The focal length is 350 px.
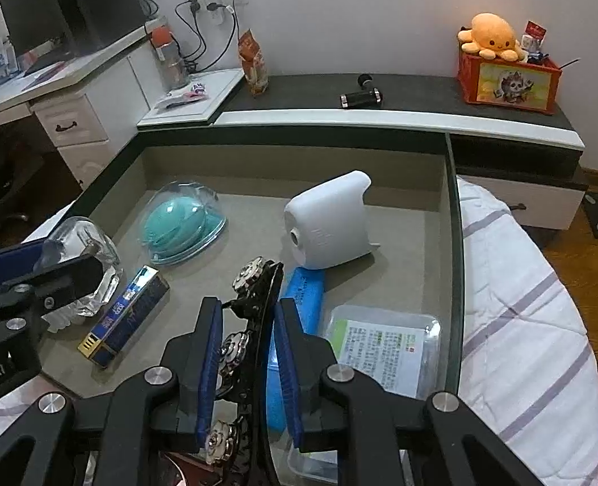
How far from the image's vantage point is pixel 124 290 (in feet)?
0.714

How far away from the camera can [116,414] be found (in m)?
0.058

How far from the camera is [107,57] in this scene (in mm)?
893

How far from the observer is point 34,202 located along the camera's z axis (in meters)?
1.680

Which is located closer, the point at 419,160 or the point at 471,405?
the point at 471,405

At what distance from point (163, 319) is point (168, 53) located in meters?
1.243

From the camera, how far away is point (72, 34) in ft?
2.834

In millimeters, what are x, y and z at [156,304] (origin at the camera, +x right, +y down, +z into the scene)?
(-100, 45, 233)

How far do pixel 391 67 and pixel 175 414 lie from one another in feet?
4.267

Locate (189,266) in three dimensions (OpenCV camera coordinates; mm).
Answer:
(-81, 18, 253)

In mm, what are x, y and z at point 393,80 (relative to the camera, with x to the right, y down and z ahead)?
(345, -551, 1091)

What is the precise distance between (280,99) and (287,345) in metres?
1.114

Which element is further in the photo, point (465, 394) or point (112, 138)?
point (112, 138)

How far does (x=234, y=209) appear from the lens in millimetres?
289

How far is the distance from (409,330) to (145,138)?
285mm

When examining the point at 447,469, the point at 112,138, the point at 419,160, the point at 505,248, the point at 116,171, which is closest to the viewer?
the point at 447,469

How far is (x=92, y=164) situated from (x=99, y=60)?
384 millimetres

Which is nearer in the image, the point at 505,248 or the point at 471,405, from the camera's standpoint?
the point at 471,405

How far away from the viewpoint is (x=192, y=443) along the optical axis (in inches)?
2.43

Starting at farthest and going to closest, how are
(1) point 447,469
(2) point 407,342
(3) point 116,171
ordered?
1. (3) point 116,171
2. (2) point 407,342
3. (1) point 447,469

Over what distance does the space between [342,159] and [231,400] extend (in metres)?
0.212

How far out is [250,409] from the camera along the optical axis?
3.96 inches

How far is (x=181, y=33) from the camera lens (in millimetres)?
1156
